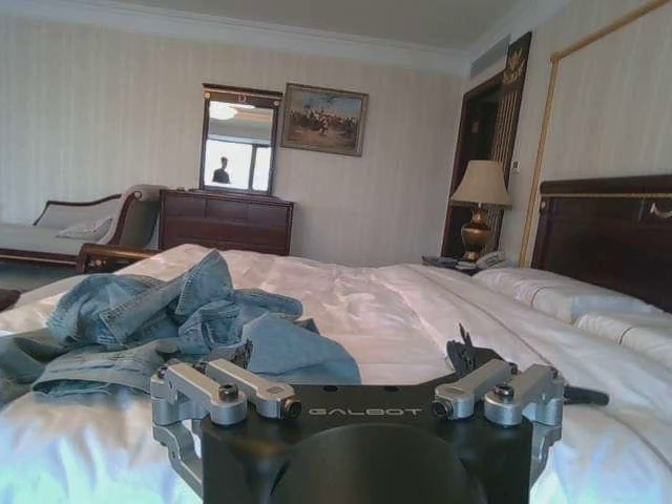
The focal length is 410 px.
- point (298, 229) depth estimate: 4.177 meters
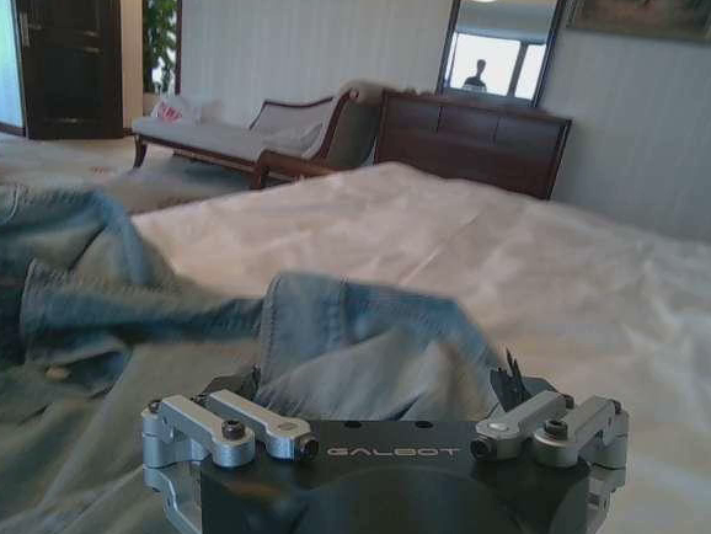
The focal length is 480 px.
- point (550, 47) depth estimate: 3.060 meters
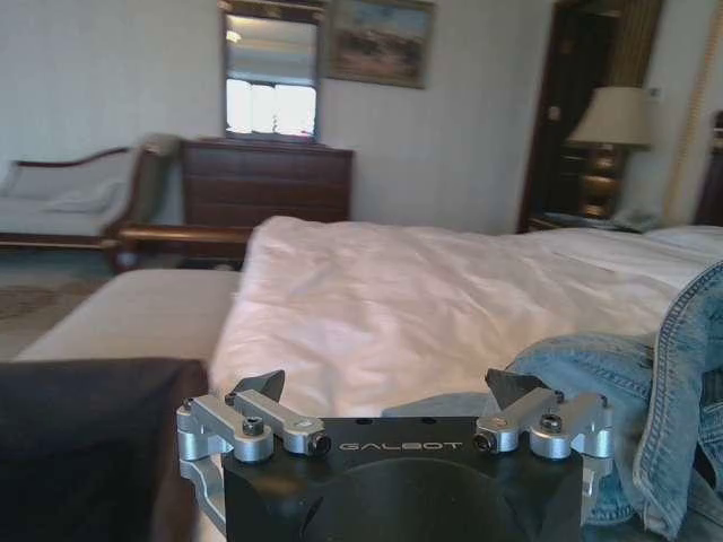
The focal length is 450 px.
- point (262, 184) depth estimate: 3.035 meters
